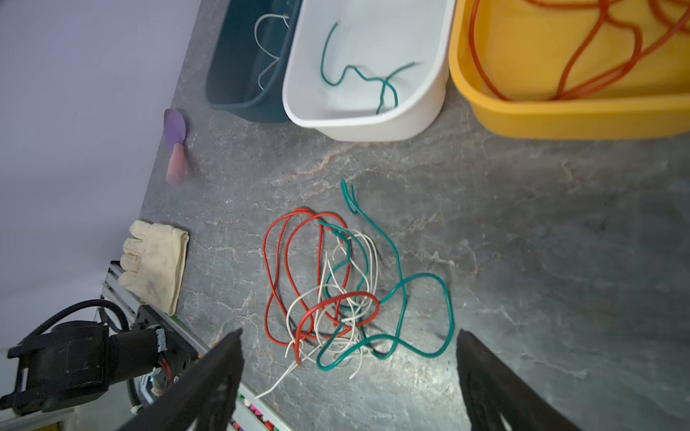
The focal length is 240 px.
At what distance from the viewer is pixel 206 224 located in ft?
1.325

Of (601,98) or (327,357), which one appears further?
(327,357)

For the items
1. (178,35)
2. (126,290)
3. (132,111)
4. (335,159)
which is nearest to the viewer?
(335,159)

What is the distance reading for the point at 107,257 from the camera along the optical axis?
1.878ft

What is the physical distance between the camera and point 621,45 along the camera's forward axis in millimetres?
170

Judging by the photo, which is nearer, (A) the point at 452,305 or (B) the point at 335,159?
(A) the point at 452,305

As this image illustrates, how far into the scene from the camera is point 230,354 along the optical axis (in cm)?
8.7

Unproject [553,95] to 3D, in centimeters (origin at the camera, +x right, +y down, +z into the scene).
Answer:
(15.6, -8.0, 18.4)

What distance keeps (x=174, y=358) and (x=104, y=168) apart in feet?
1.419

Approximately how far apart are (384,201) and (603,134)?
0.160 meters

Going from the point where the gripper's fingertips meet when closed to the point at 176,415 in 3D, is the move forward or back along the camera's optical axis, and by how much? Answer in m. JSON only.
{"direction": "back", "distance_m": 0.031}

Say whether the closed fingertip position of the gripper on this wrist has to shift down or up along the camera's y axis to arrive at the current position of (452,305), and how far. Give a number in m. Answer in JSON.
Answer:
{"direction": "down", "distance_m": 0.024}

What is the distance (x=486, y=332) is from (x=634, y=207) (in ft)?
0.401

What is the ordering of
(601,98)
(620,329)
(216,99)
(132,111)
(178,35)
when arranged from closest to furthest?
(620,329), (601,98), (216,99), (132,111), (178,35)

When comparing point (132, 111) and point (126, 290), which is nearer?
point (126, 290)

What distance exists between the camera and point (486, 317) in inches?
7.26

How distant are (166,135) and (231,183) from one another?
0.279 meters

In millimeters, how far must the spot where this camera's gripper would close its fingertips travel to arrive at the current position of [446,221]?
151

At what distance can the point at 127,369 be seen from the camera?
0.338 metres

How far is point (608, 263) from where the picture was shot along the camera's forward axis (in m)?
0.157

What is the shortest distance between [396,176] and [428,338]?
0.139 metres

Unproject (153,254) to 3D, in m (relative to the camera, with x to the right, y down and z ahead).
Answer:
(-0.369, 0.084, 0.454)

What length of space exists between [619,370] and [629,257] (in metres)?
0.065

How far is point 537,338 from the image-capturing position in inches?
6.61

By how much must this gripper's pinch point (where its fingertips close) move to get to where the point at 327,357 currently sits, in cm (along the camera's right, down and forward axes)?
(-2.1, 9.3, 15.2)

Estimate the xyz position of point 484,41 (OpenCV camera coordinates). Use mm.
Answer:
(118, -136, 211)

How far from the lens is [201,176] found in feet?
1.450
